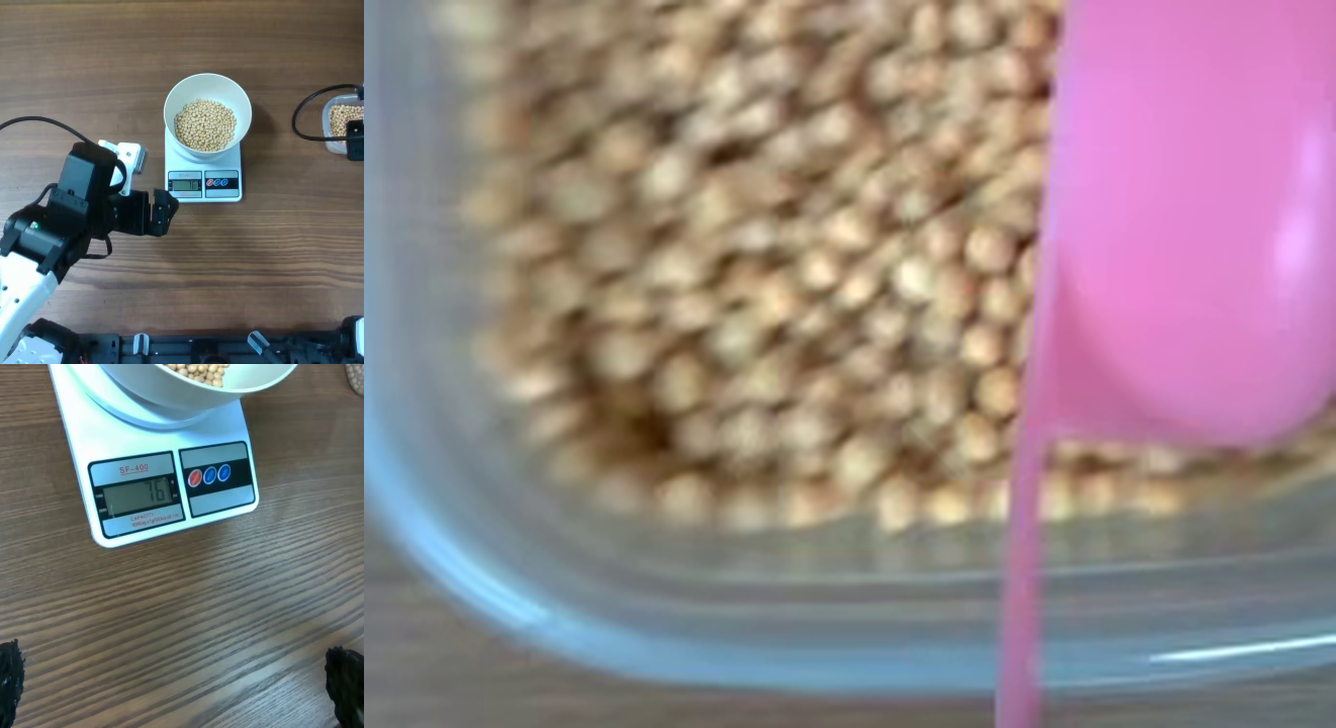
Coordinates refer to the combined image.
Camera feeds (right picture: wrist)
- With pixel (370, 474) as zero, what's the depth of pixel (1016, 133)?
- Approximately 1.5 in.
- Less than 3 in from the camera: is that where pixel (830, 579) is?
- Nope.
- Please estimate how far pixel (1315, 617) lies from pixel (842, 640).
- Approximately 2.0 in.
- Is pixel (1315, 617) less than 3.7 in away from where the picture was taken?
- Nope.
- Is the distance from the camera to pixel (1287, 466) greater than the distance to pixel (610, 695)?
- Nope.
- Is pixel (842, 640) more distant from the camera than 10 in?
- Nope.
